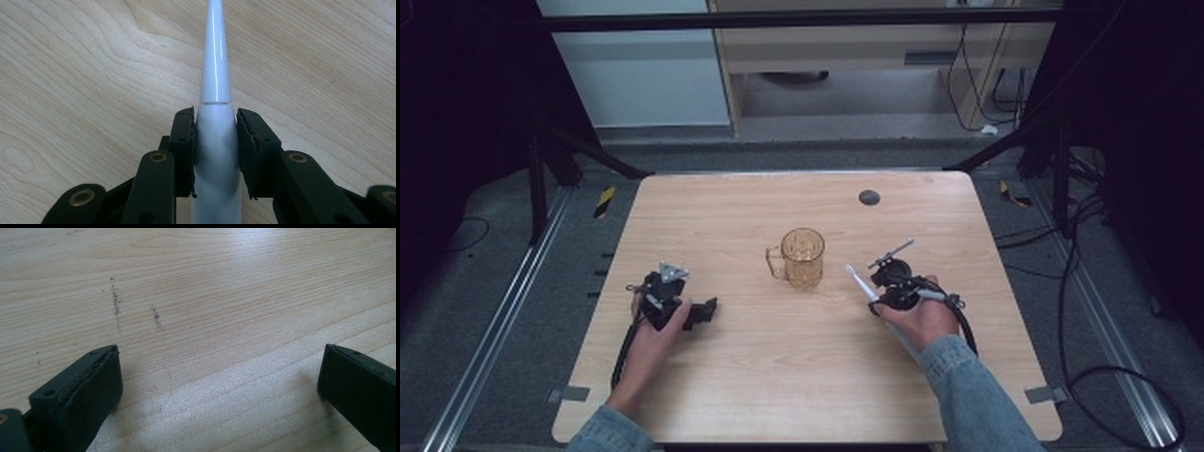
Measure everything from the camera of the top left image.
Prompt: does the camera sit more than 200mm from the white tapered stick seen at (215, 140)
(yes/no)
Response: No.

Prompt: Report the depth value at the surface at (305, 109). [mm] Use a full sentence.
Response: The surface at (305, 109) lies at roughly 131mm from the camera.

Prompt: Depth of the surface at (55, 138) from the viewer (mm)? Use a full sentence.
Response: The surface at (55, 138) is at a depth of 135mm.

